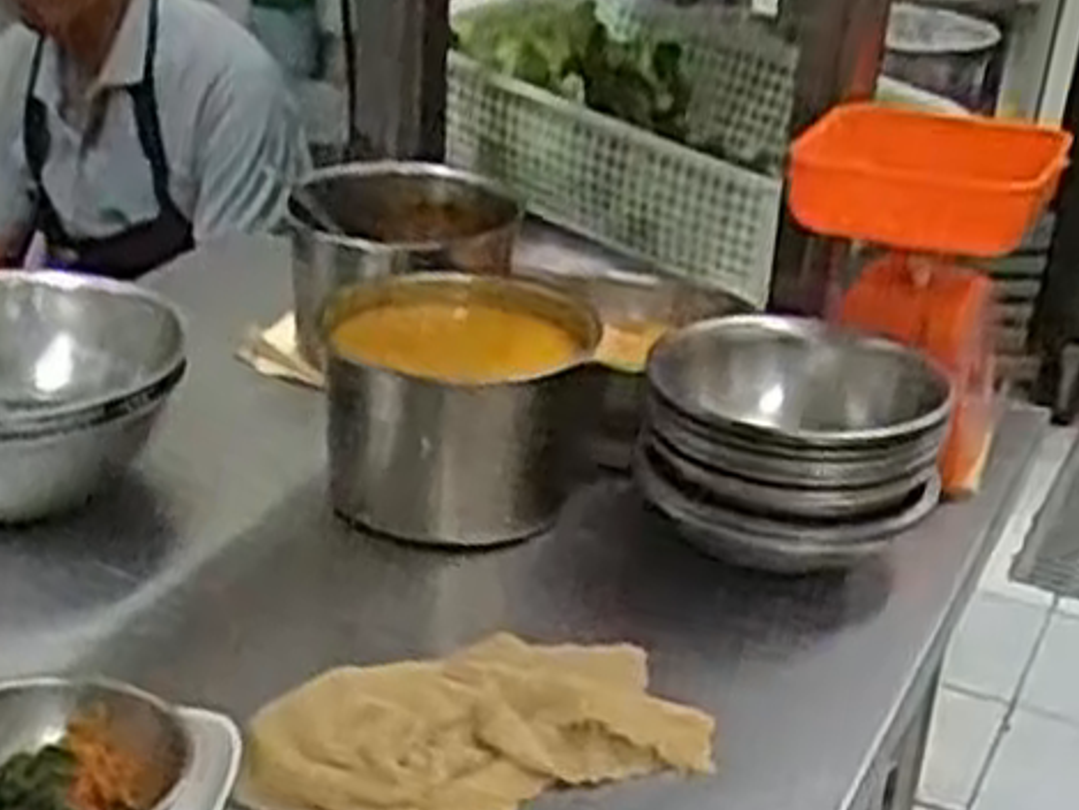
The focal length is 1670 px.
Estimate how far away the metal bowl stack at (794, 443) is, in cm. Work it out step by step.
Edge pixels: (637, 443), (944, 443)
Physical size ≈ 18.2 cm
Size in pixels = 944 − 637 = 307 px
Distance = focal length × physical size ÷ size in pixels = 1670 × 18.2 ÷ 307 = 99.0 cm
